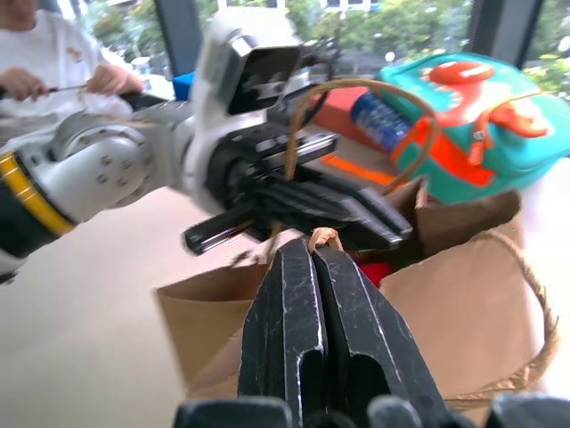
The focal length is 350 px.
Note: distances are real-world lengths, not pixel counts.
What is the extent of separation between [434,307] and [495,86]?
434 mm

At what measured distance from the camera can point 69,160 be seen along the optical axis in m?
0.215

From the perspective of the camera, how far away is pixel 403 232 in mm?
162

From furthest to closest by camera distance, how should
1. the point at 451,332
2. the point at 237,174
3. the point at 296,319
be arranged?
the point at 237,174, the point at 451,332, the point at 296,319

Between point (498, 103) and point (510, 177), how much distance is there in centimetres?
9.4

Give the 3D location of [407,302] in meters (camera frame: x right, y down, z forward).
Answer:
(0.054, 0.037, 0.149)

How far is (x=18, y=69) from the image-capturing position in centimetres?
87.8

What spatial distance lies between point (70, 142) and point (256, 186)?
0.124 meters

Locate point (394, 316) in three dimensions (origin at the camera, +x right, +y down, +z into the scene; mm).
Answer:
(22, 19, 66)

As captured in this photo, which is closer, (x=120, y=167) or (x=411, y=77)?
(x=120, y=167)

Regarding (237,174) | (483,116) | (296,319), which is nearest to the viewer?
(296,319)

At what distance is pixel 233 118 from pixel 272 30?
0.052 metres

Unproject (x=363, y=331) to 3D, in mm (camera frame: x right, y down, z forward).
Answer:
(15, 21, 62)

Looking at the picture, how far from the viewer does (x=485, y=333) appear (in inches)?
5.94

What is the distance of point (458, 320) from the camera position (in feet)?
0.475

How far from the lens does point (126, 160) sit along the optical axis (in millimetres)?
226

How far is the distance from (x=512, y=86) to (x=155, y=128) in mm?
463

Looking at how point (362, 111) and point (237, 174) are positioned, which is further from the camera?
point (362, 111)

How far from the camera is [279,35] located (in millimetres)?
179

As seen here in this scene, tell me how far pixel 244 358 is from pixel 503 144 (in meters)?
0.417

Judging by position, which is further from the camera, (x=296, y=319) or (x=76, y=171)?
(x=76, y=171)

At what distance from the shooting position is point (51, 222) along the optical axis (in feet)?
0.715

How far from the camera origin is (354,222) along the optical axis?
15.4cm
